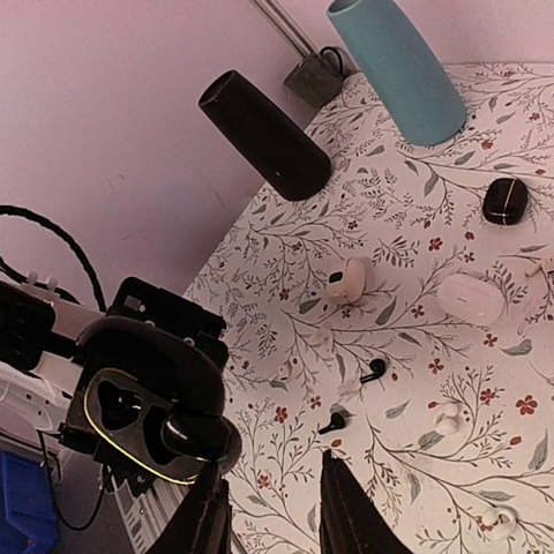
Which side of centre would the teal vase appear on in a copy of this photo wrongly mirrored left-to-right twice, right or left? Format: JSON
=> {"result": "right"}
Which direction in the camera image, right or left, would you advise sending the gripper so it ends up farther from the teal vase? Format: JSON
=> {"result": "left"}
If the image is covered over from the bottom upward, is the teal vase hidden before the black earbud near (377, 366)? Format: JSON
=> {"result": "no"}
